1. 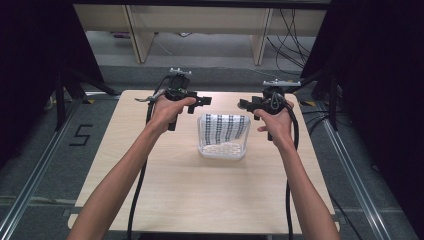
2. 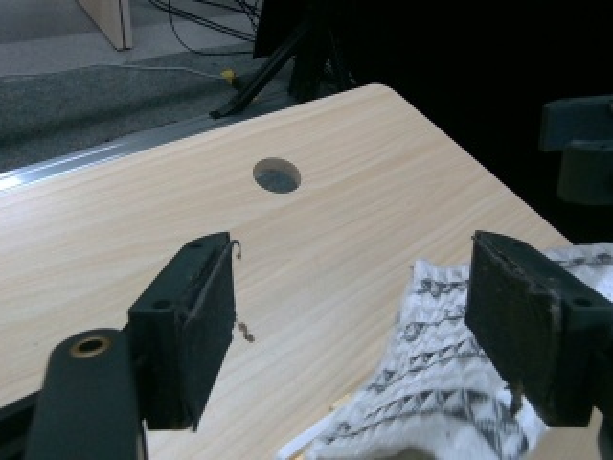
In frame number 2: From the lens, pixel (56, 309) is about 30 cm away.
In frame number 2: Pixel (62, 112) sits 127 cm from the camera.
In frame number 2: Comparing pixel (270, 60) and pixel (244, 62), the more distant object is pixel (244, 62).
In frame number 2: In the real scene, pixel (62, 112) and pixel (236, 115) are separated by 53 cm, point to point.
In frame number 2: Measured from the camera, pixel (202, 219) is 37 cm away.
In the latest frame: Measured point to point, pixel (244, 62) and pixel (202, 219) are 145 cm apart.
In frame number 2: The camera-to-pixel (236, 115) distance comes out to 144 cm.
